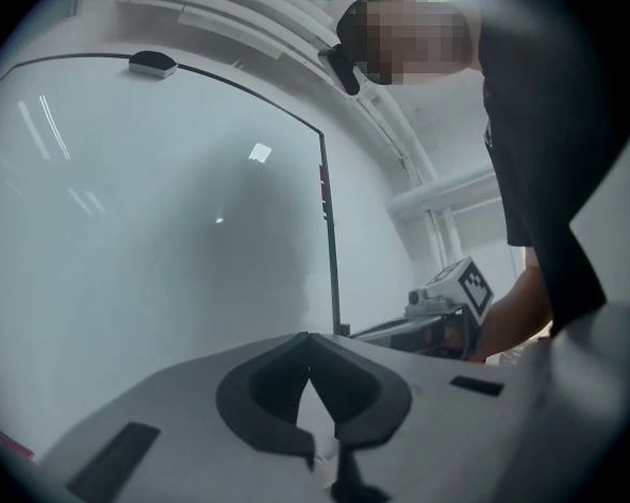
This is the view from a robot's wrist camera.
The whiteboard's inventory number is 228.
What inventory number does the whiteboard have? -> Number 228
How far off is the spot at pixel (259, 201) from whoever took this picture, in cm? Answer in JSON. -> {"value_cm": 26.7}
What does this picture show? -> A fisheye view past a gripper's dark jaws shows a large whiteboard on the left and a person in a dark shirt on the right, with a device bearing a black-and-white marker cube near their arm.
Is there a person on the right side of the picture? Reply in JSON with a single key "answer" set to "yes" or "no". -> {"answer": "yes"}
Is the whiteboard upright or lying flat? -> The whiteboard is standing upright.
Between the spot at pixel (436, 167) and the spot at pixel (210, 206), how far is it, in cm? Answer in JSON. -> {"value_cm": 199.8}
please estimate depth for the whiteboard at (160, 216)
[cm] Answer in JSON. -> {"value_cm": 15.9}
